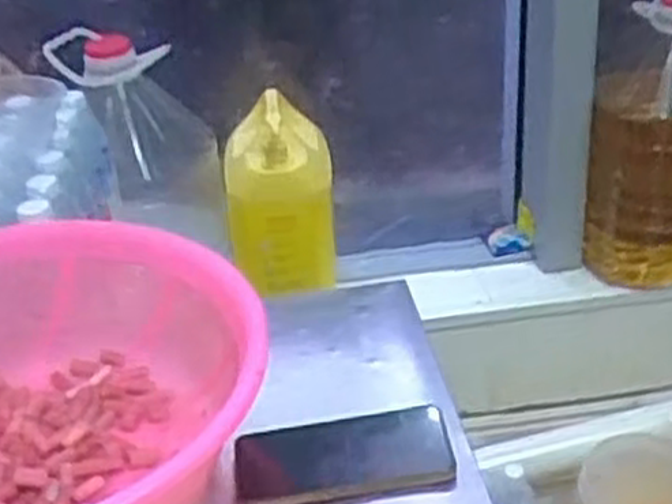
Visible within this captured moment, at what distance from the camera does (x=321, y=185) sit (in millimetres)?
1721

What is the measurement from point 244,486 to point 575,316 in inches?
47.93

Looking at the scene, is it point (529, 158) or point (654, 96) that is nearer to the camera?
point (654, 96)

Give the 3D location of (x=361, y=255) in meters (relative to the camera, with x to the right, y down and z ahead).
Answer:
(0.051, 0.007, 2.013)

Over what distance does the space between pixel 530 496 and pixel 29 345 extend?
0.977 metres

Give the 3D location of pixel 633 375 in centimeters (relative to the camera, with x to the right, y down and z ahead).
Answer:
(57.3, 23.8, 195.5)

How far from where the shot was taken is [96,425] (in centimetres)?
85.9

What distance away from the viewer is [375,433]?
0.842 metres

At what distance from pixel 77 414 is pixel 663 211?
1237 millimetres

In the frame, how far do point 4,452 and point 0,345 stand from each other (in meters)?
0.140

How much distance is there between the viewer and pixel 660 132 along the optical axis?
63.63 inches

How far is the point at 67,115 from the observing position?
123.3 cm

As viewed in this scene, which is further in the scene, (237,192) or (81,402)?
(237,192)

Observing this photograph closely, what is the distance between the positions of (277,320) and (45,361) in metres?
0.215

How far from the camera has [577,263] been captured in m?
1.981

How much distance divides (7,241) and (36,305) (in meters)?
0.062

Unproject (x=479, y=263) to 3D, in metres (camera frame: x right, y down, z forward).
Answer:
(0.279, 0.023, 1.991)

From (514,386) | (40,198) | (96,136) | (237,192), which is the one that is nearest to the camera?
(40,198)

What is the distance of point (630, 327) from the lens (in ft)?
6.281

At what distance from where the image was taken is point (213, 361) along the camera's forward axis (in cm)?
87.7

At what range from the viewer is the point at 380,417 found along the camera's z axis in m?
0.856

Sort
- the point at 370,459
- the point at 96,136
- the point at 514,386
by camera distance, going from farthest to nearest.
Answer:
the point at 514,386 → the point at 96,136 → the point at 370,459

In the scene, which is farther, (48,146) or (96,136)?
(96,136)
